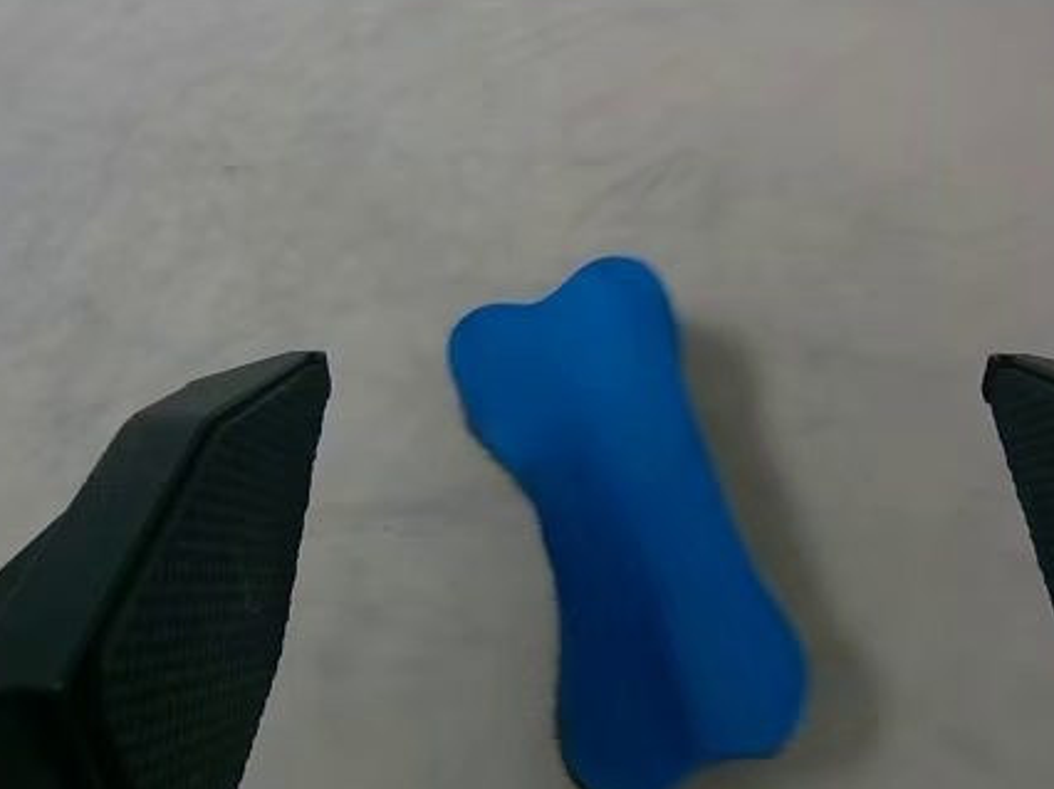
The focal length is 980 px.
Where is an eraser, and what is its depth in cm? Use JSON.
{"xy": [629, 525], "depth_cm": 13.2}
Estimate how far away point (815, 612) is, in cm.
13.9
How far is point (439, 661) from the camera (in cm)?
13.6
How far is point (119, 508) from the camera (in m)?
0.066
